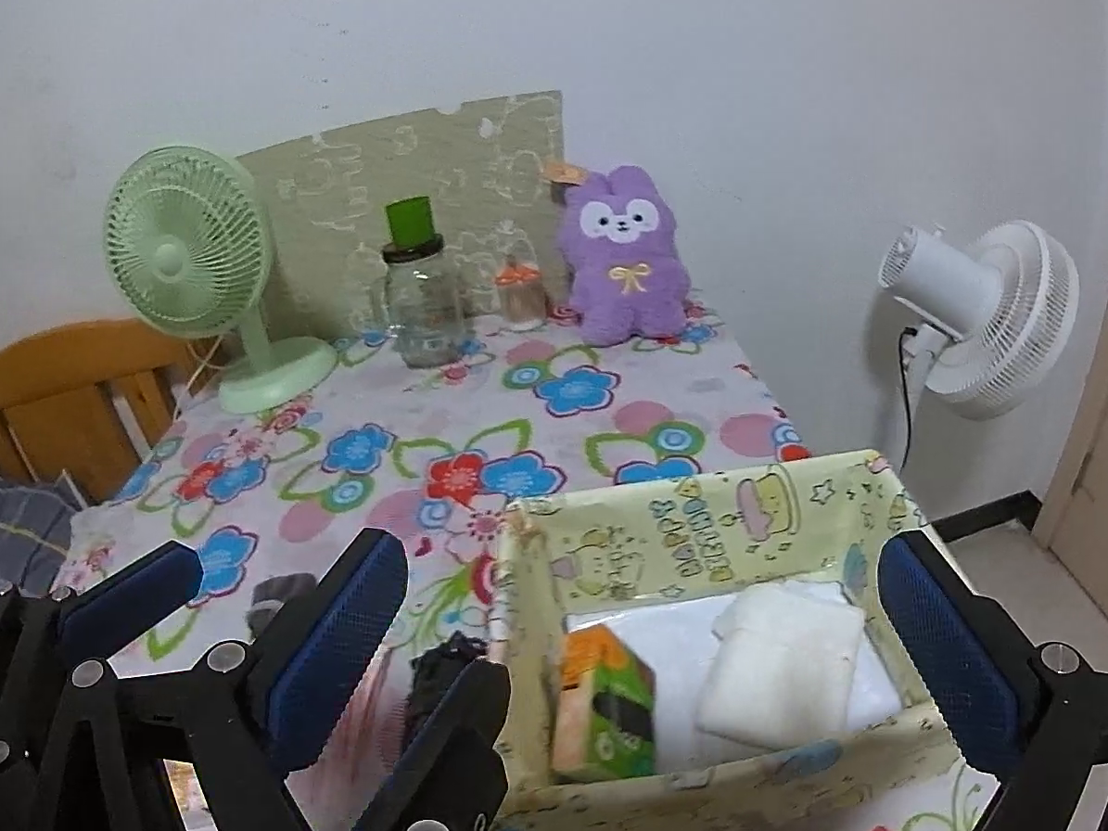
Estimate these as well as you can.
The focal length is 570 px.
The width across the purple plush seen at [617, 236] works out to 12.2 centimetres.
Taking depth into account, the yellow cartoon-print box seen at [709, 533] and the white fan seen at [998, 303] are 58.5 centimetres apart.
